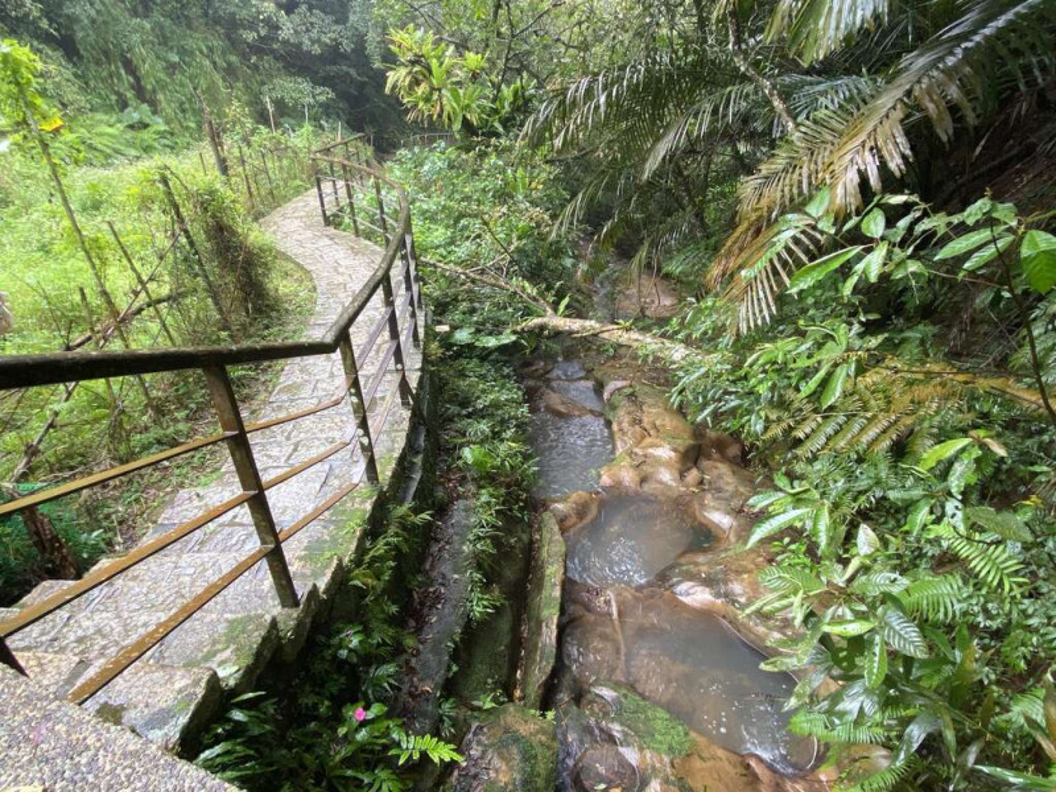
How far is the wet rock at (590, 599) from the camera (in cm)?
332.4
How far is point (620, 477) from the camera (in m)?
4.365
